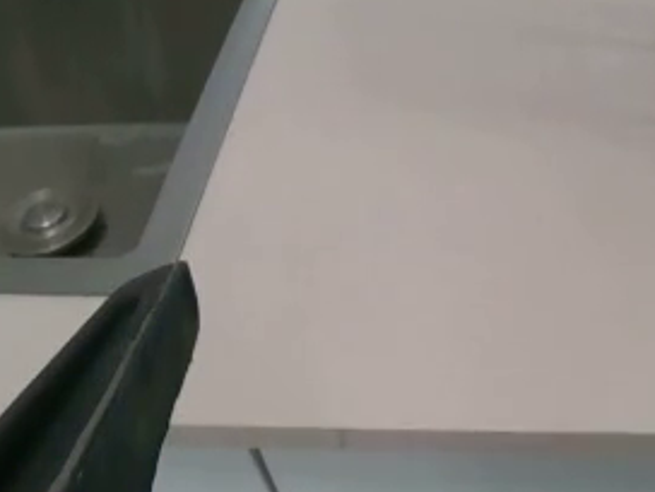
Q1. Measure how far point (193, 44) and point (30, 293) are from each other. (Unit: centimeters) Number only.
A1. 37.9

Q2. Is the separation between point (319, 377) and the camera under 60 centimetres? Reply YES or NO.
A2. YES

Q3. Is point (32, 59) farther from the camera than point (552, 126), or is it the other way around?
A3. point (32, 59)

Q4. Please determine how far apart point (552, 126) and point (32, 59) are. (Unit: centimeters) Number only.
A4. 50.6

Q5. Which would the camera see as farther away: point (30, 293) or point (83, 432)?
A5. point (30, 293)

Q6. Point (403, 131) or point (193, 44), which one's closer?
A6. point (403, 131)

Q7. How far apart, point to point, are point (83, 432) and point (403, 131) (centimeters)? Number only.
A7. 36.0

